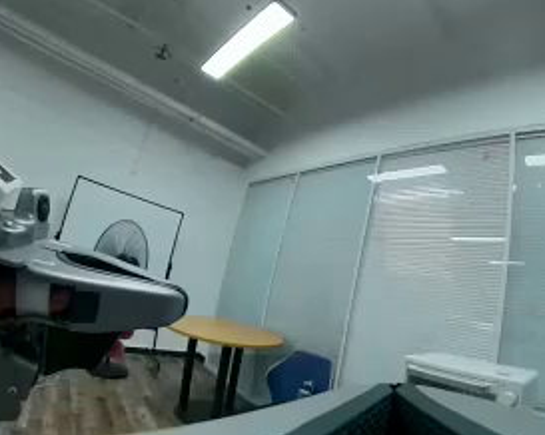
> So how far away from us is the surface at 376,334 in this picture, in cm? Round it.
180 centimetres
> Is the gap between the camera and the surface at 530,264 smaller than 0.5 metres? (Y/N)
N
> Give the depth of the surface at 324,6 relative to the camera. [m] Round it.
2.49 metres
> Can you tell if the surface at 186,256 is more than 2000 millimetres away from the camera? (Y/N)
Y
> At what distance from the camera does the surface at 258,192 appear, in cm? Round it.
385 centimetres
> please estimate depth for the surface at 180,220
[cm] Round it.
368 centimetres
